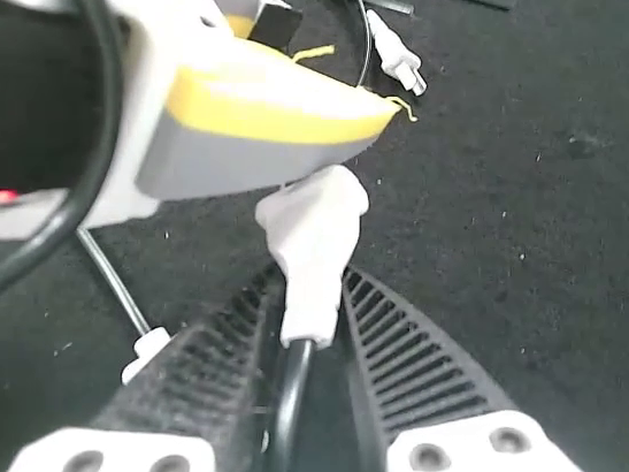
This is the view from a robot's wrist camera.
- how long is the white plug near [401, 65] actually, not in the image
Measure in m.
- Maybe 0.041 m.
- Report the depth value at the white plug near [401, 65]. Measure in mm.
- It's 266 mm away.
